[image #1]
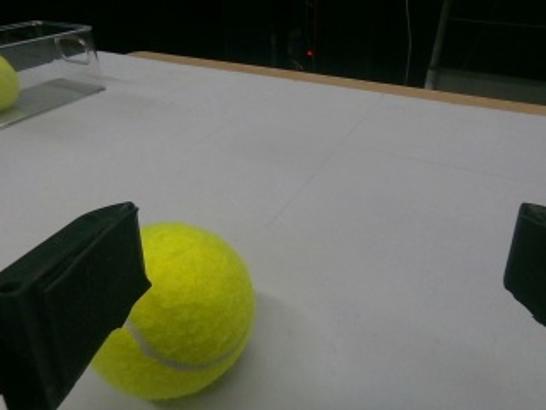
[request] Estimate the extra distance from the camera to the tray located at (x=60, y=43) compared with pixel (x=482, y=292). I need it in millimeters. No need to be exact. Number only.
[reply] 219
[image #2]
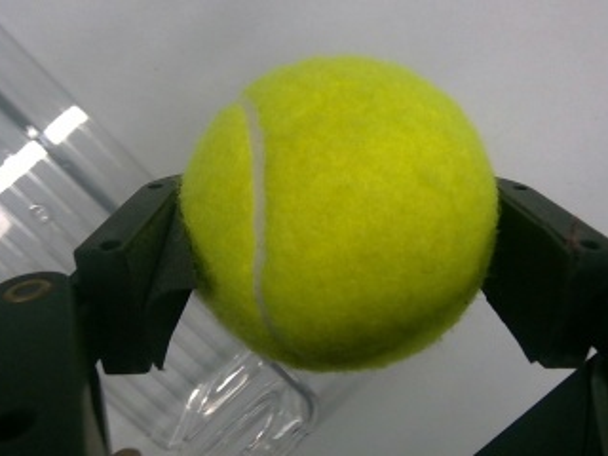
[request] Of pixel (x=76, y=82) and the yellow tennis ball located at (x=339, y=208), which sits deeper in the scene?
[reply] pixel (x=76, y=82)
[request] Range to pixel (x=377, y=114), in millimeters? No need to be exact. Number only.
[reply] 66
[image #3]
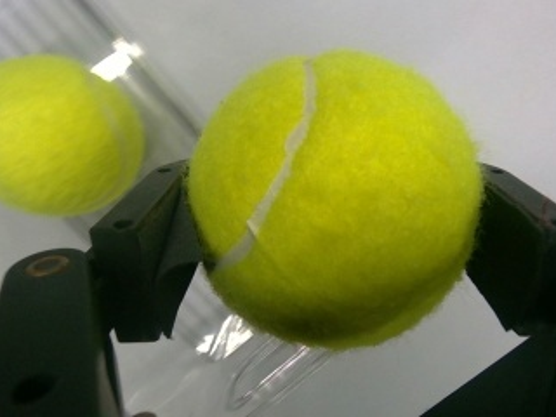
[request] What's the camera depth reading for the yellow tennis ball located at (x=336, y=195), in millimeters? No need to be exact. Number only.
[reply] 71
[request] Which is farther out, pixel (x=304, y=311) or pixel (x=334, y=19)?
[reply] pixel (x=334, y=19)
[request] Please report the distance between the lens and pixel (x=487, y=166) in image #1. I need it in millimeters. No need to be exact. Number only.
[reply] 294
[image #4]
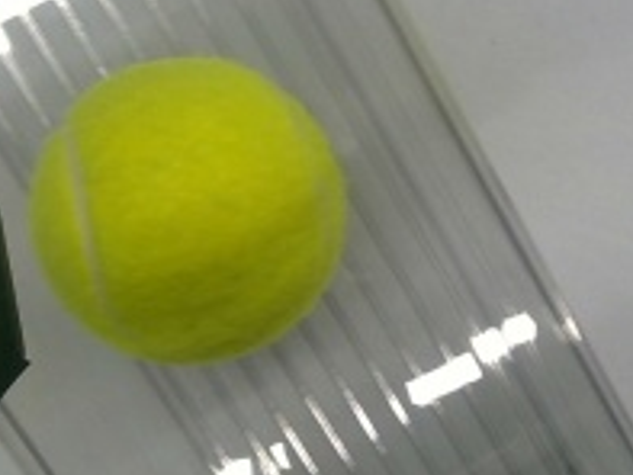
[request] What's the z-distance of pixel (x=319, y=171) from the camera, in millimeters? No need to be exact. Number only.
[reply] 134
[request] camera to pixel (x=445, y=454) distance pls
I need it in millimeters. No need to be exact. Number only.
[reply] 201
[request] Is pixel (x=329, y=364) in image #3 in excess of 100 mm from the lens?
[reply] yes
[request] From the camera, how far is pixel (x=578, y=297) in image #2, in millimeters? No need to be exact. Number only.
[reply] 71
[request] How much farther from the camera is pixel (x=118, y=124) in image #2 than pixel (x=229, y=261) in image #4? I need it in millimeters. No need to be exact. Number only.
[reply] 66
